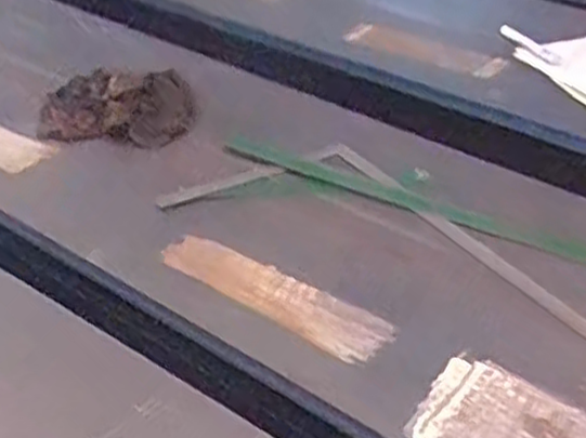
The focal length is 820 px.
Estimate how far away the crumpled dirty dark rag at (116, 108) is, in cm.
108.1
